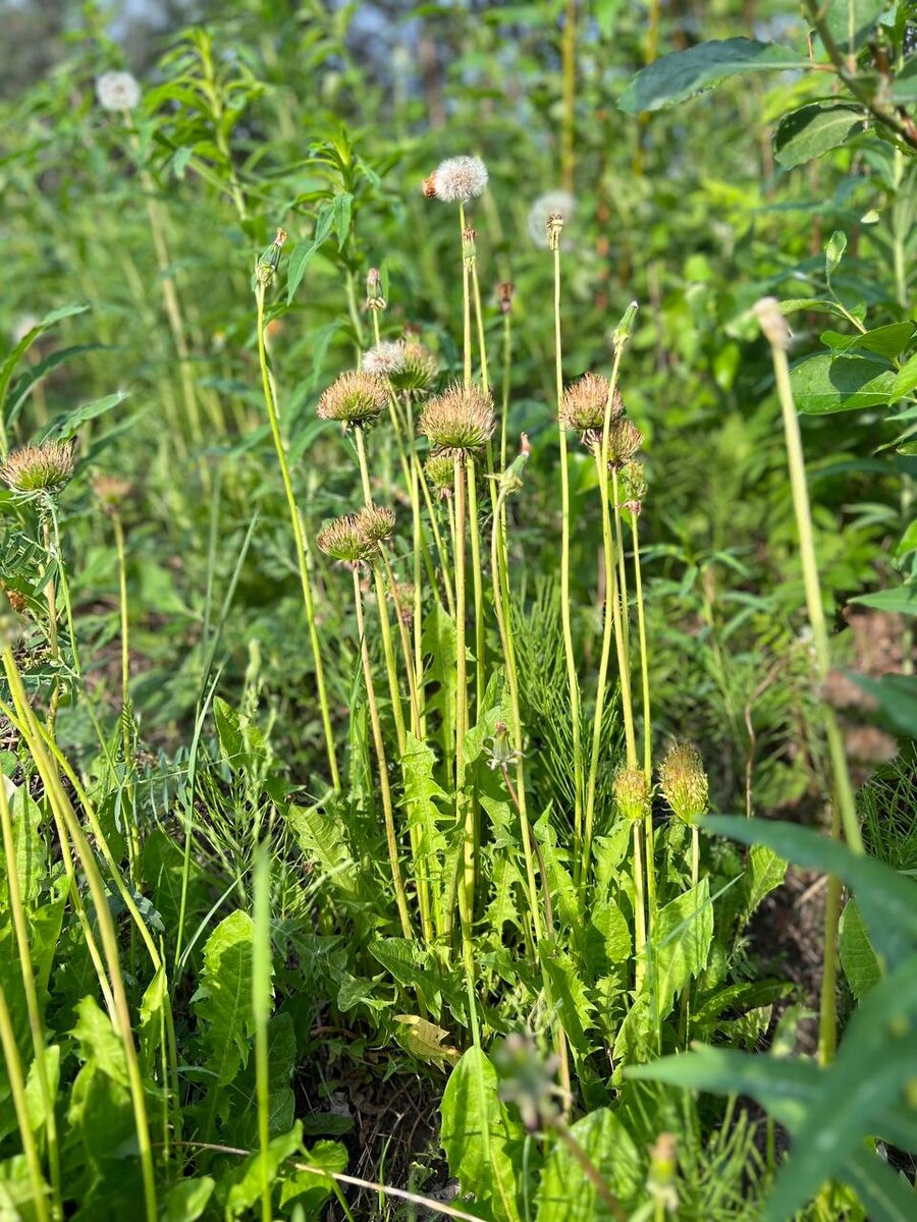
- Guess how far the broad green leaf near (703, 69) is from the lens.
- Approximately 66.3 cm.
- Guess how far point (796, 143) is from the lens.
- Approximately 73.6 cm.
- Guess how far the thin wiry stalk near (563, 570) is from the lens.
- Approximately 72.2 cm.
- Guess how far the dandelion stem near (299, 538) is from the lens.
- Approximately 76.2 cm.
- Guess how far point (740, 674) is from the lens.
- Approximately 97.1 cm.
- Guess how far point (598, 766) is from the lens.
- Approximately 80.6 cm.
